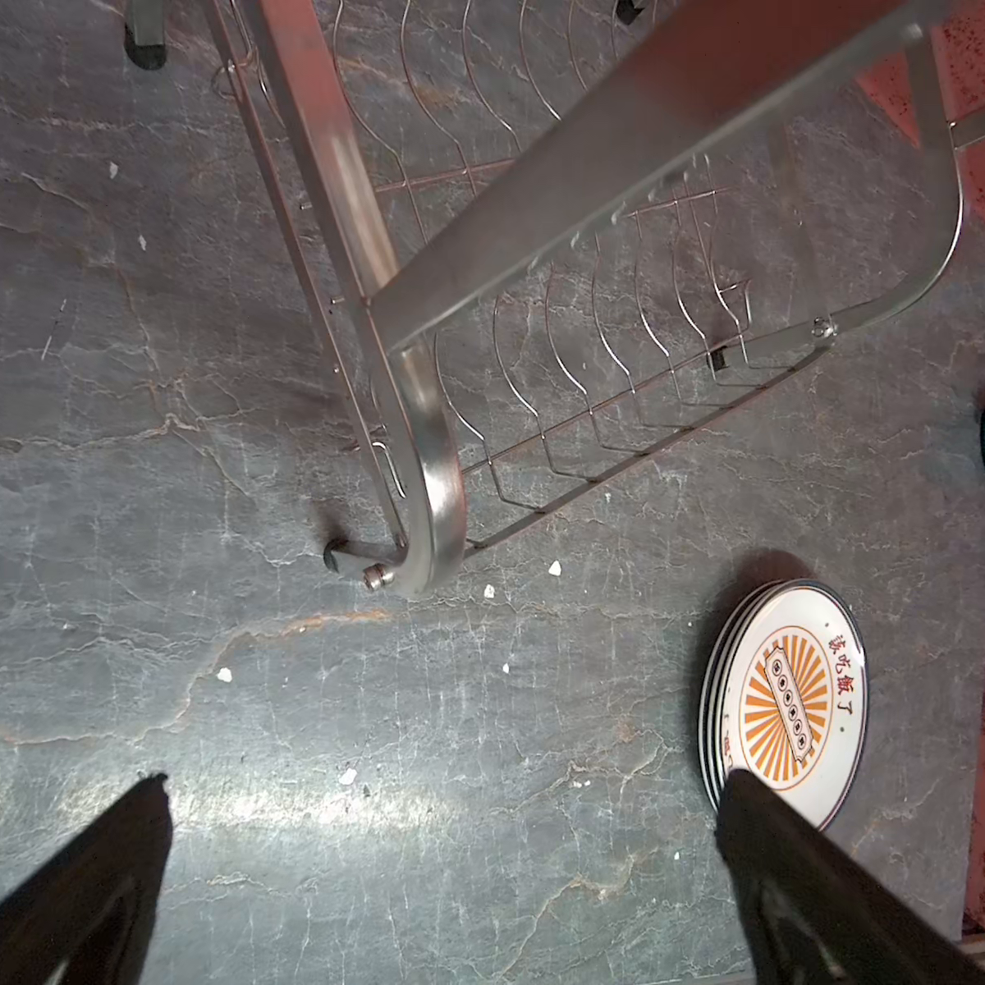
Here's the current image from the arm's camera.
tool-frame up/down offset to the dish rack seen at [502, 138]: up: 0.114 meters
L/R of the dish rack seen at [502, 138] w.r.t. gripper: right
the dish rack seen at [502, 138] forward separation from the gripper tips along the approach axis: 0.318 meters
